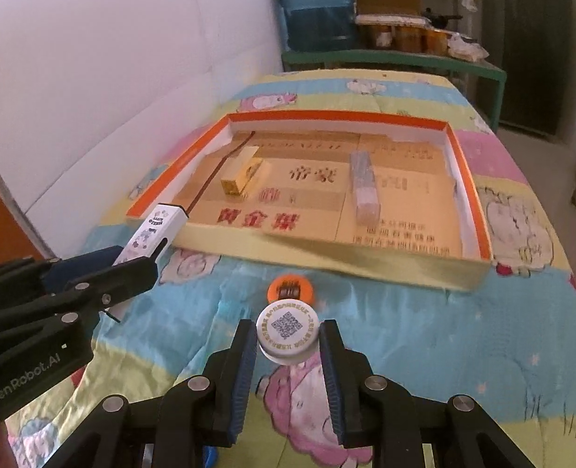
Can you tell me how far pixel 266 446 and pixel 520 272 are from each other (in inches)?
8.70

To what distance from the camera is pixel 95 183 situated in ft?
0.979

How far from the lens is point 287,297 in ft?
0.590

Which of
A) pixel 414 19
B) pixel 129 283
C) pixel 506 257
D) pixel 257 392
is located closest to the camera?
pixel 129 283

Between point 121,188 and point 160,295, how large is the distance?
21.4 centimetres

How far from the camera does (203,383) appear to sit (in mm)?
74

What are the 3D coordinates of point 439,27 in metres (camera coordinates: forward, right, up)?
(1.439, 1.054, 1.480)

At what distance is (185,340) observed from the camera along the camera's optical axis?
17.8cm

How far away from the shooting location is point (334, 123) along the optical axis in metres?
0.351

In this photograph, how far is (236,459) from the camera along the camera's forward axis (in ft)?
0.390

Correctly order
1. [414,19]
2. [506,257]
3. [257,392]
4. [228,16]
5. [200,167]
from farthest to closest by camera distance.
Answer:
[414,19] → [228,16] → [200,167] → [506,257] → [257,392]

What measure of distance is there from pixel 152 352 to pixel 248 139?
11.78 inches

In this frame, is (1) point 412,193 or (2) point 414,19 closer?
(1) point 412,193

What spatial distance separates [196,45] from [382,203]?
0.471m

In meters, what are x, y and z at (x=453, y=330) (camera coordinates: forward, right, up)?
(0.155, 0.106, -0.060)

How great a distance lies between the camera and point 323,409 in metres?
0.136

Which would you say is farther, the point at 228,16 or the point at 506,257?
the point at 228,16

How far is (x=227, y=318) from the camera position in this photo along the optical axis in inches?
7.28

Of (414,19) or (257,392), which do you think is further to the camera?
(414,19)

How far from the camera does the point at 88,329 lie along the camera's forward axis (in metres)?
0.083

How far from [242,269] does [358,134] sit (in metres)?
0.240

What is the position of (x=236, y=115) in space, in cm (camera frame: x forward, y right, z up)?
(38.4, -7.2, 16.9)

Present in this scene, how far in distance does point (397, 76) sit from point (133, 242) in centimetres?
66.9
